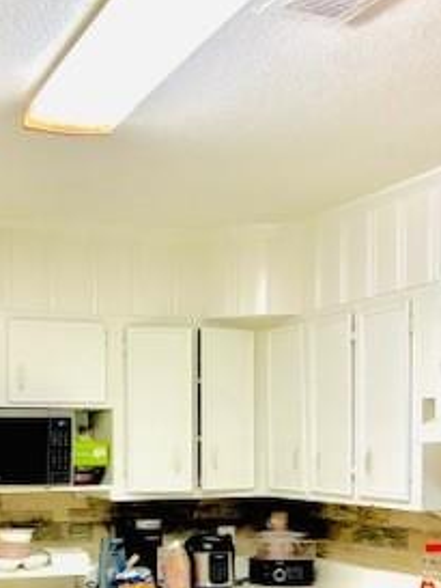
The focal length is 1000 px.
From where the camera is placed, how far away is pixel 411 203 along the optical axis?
3.61 m

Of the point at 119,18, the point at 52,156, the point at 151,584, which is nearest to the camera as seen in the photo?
the point at 119,18

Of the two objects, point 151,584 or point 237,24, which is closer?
point 237,24

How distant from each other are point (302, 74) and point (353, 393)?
157 centimetres

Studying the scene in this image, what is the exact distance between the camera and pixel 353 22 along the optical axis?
7.56ft

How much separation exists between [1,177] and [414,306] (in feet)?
4.91

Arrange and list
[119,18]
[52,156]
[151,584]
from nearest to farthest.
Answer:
[119,18], [52,156], [151,584]

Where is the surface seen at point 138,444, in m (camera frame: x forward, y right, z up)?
(4.23, -0.35, -0.64)

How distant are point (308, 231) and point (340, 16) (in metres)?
2.00

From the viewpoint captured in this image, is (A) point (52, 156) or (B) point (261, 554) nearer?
(A) point (52, 156)

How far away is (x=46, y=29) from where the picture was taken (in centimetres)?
232

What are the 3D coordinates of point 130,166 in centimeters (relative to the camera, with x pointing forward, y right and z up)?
(340, -30, 41)

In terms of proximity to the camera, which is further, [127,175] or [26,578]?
[26,578]

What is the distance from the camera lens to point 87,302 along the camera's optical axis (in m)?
4.31

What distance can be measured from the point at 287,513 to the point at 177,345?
98 centimetres

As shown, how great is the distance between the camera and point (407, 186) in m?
3.61

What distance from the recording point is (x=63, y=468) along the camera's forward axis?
406 centimetres

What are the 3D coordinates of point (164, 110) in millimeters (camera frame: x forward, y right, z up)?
(2852, -157, 496)

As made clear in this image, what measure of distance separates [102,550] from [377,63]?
2471mm

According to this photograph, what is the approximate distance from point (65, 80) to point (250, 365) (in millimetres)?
2230

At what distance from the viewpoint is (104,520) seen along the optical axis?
4422mm

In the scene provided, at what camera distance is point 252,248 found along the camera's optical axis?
4.36 metres

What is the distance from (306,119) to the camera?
2.96 m
